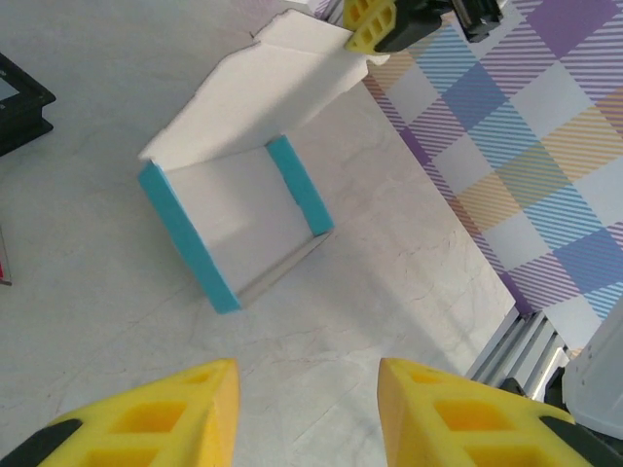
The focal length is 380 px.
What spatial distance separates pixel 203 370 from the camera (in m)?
0.08

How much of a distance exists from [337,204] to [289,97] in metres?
0.21

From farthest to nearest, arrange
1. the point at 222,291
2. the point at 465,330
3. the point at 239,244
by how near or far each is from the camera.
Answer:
the point at 465,330
the point at 239,244
the point at 222,291

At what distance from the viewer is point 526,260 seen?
0.70 m

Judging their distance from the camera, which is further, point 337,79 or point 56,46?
point 56,46

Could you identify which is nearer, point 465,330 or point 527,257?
point 465,330

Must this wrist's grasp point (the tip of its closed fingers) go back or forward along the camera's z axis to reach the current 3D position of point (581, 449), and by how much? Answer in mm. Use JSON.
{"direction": "back", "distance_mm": 38}

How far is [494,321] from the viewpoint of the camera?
1.986 feet

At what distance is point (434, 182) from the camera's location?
2.577 feet

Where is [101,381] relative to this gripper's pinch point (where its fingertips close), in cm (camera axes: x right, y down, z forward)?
(-15.5, 7.6, 19.3)

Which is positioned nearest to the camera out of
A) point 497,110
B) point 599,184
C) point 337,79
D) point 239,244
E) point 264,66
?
point 264,66

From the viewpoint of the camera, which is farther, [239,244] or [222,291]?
[239,244]

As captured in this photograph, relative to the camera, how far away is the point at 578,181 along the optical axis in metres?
0.62

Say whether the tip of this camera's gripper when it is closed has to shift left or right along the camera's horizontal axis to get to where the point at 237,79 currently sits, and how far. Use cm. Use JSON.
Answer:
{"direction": "left", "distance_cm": 4.6}

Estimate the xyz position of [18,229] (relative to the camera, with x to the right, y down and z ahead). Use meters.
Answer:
(-0.231, -0.004, 0.303)

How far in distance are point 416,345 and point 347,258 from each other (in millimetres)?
141

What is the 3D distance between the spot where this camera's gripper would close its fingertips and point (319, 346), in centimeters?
32.4

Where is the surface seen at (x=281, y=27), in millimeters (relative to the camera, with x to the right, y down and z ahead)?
(-14, -119, 219)

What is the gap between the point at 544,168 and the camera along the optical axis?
0.65m

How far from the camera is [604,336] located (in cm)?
32.7

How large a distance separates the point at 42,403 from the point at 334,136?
49.3 cm

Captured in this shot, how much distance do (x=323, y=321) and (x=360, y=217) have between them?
18.1cm

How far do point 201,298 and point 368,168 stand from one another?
363mm

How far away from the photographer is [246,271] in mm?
386

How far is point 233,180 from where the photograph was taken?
410 mm

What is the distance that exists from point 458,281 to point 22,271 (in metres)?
0.56

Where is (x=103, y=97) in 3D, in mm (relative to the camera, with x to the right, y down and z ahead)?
(-216, -147, 405)
